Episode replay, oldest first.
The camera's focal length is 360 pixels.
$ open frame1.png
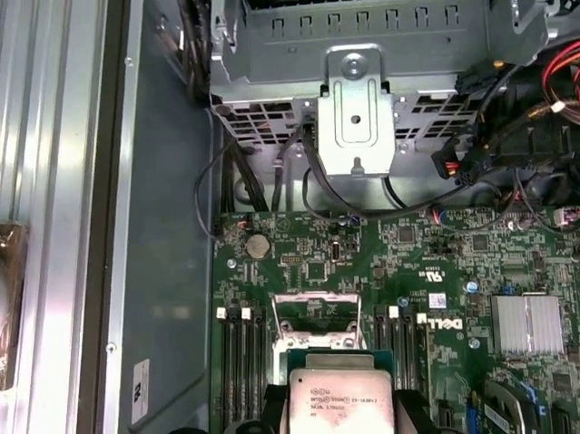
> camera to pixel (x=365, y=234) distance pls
The depth is 0.294 m.
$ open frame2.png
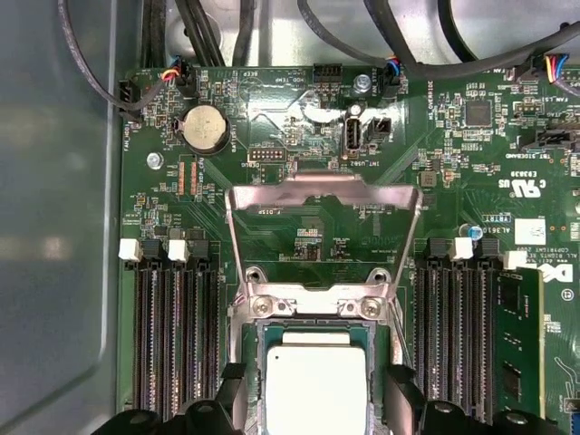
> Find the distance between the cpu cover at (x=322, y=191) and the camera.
Roughly 0.161 m from the viewpoint.
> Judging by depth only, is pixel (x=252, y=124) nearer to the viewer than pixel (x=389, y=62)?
No.
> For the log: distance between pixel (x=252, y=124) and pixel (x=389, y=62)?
My estimate is 0.063 m.
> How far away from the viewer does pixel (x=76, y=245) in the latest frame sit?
0.139 m or so.
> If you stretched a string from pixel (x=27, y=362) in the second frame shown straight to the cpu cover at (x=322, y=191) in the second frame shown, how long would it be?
My estimate is 0.125 m.
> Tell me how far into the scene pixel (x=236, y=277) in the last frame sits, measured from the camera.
It's about 0.162 m away.
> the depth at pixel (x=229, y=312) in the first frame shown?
Somewhere near 0.292 m.
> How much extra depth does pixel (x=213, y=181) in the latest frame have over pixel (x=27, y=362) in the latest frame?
Around 0.050 m deeper.
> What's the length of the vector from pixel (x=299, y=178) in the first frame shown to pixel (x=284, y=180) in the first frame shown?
About 0.013 m apart.
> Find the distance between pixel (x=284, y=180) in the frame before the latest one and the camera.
I'd estimate 0.310 m.
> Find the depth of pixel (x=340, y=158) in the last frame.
About 0.162 m.
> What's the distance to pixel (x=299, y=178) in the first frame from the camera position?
Around 0.312 m.
